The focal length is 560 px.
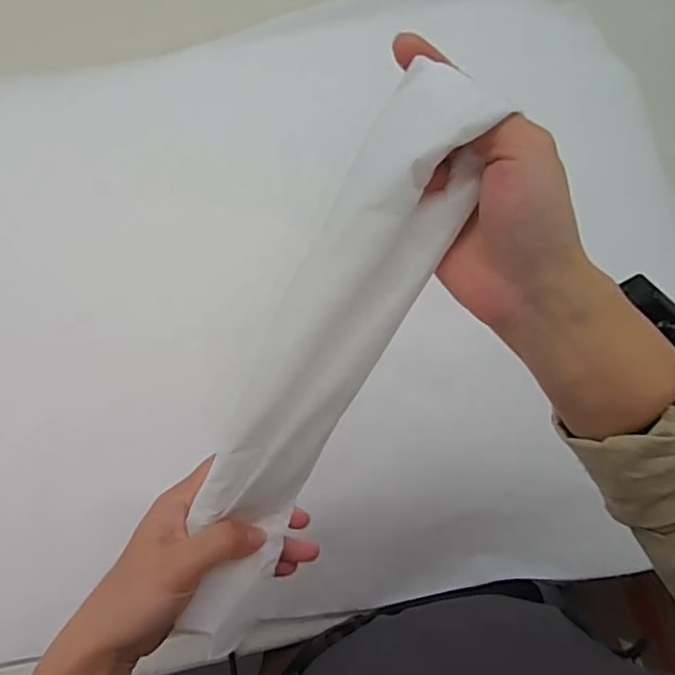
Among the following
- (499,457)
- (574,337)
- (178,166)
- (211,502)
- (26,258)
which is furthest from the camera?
(178,166)

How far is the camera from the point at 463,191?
0.836 feet

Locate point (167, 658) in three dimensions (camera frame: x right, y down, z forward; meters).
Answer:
(-0.146, 0.276, 0.478)

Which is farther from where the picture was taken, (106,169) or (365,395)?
(106,169)

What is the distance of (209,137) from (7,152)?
19.8cm

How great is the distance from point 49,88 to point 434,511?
54.2 centimetres

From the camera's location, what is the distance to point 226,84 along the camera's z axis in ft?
1.99

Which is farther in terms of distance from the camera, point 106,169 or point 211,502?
point 106,169

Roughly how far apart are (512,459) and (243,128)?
1.475 feet

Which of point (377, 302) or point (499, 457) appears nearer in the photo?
point (377, 302)

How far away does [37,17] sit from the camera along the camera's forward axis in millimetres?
696

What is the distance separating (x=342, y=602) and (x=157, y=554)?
219 mm

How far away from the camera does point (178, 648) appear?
0.48 m

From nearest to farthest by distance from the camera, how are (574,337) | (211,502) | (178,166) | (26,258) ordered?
(574,337)
(211,502)
(26,258)
(178,166)

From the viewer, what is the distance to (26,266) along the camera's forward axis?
1.768 feet

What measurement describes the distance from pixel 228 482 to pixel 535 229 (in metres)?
0.20

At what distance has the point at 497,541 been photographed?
47.4cm

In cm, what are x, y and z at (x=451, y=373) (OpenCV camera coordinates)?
(9.9, 3.1, 48.4)

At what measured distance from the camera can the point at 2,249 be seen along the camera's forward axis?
1.753 ft

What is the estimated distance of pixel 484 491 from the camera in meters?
0.48

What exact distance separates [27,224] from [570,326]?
1.686 feet

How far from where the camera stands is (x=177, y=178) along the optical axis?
61.3cm

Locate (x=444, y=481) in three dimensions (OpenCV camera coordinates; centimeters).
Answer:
(9.3, 12.5, 48.3)
